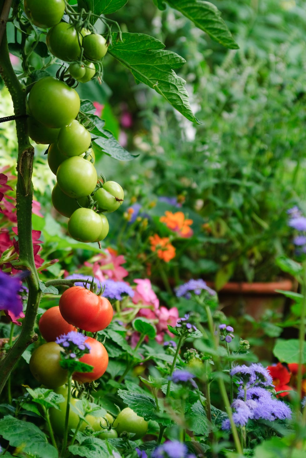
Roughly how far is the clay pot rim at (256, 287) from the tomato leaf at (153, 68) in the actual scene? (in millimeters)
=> about 925 mm
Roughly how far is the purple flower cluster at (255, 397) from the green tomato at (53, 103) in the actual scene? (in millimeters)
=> about 424 mm
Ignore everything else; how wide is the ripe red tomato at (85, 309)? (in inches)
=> about 2.6 in
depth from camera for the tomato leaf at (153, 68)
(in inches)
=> about 29.5 in
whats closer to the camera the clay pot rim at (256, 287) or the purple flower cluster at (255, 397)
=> the purple flower cluster
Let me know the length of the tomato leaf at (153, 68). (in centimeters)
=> about 14.6 cm
